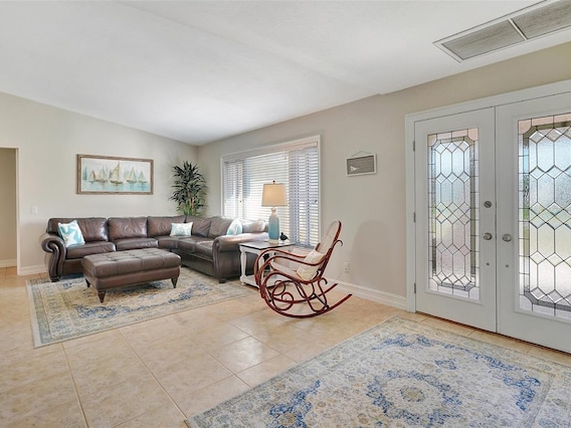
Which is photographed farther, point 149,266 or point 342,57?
point 149,266

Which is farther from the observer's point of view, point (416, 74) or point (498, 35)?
point (416, 74)

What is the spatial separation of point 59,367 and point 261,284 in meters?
1.81

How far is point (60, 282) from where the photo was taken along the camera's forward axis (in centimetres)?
489

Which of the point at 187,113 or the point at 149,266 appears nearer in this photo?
the point at 149,266

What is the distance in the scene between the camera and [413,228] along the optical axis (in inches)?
134

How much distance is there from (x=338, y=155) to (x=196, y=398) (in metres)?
3.19

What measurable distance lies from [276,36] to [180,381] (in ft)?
9.01

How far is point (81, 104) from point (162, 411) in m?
5.39

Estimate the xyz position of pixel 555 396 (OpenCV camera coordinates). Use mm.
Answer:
(1670, 1128, 1961)

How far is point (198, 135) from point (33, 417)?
5.49 m

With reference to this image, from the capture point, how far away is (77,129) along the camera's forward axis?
6.06 meters

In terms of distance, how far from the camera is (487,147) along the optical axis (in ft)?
9.35

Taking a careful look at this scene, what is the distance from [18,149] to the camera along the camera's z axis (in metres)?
5.49

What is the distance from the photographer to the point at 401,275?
3572 mm

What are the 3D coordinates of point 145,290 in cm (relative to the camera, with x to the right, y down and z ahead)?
(-185, 102, 436)

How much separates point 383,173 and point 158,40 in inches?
108

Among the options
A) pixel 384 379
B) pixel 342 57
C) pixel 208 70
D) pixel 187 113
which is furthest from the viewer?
pixel 187 113

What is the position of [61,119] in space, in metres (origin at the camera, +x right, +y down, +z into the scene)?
(-3.94, -1.68, 5.89)

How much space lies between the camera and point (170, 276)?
4.38 metres

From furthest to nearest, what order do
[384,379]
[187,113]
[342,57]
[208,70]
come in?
[187,113] > [208,70] > [342,57] > [384,379]

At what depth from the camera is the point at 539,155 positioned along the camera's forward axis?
2.58 m

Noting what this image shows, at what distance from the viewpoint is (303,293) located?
3.60 metres
